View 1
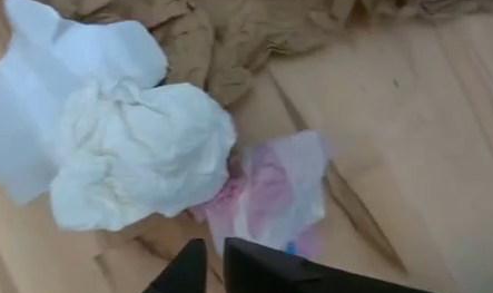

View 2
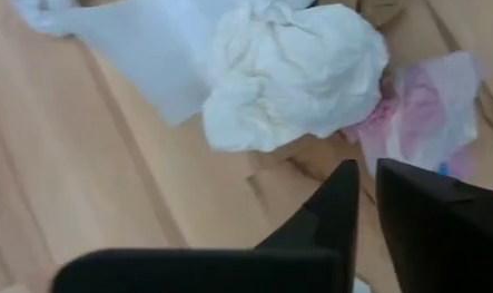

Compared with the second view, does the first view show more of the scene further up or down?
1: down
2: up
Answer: 2
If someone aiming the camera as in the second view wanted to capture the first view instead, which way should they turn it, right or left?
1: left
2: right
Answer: 2
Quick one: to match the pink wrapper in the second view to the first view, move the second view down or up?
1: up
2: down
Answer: 2
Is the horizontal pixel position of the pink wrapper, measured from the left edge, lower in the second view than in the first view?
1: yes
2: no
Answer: 2
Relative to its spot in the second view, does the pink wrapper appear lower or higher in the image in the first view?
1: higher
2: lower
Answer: 2
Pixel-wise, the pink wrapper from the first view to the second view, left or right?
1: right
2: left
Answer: 1
